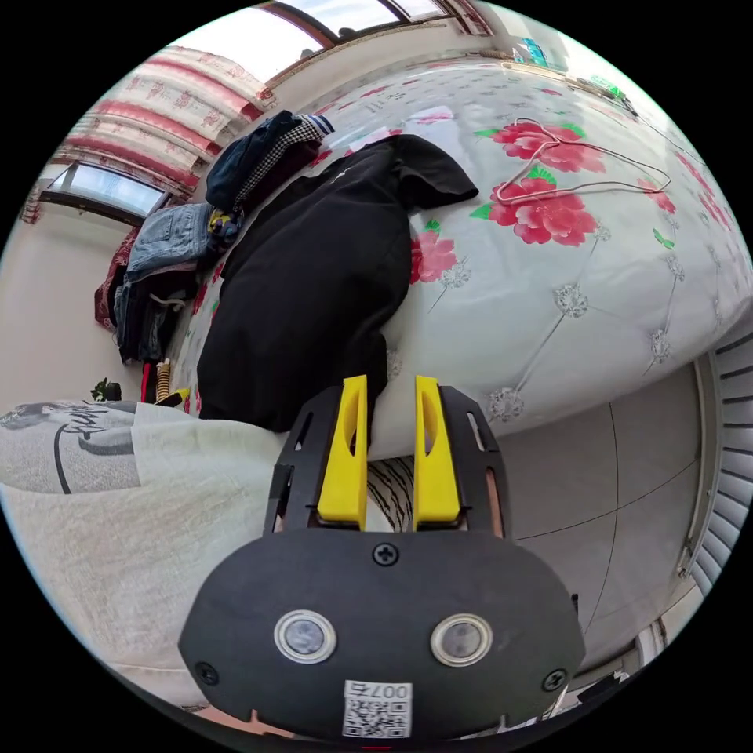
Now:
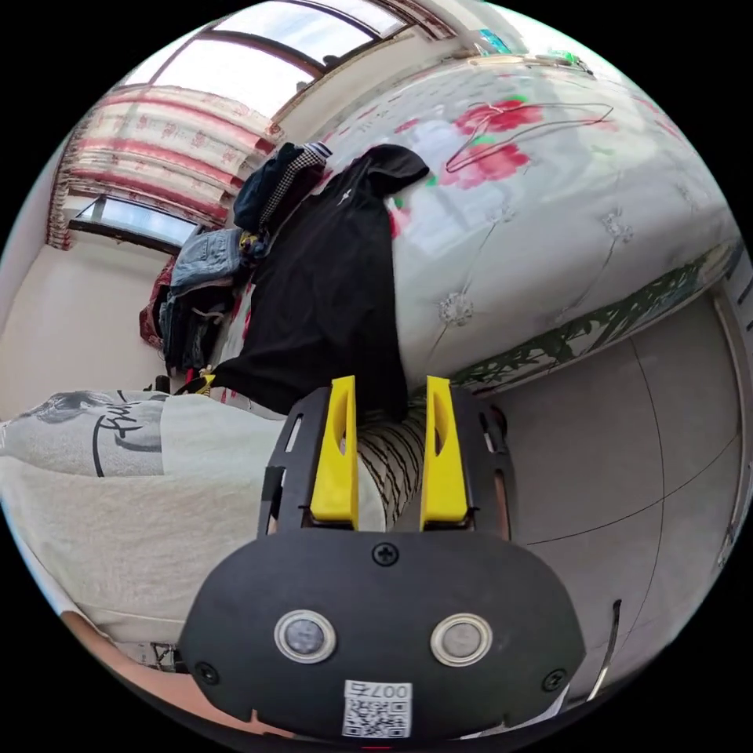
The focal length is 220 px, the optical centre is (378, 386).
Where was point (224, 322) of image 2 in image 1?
[185, 311]
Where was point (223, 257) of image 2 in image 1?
[188, 238]
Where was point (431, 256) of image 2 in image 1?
[486, 328]
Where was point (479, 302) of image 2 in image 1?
[530, 402]
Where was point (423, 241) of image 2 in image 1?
[475, 301]
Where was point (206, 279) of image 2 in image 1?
[168, 263]
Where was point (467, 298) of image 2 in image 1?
[519, 395]
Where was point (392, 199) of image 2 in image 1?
[421, 216]
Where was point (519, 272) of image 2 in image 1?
[575, 379]
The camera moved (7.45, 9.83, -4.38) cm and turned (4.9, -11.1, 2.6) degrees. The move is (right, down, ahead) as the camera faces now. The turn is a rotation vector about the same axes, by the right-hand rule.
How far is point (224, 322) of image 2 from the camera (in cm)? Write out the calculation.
Same point in image 1: (185, 311)
Lens distortion: too large to triangulate
Depth by eye: about 97.1 cm
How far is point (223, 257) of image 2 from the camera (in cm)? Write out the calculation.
Same point in image 1: (188, 238)
Lens distortion: too large to triangulate
Depth by eye: about 70.4 cm
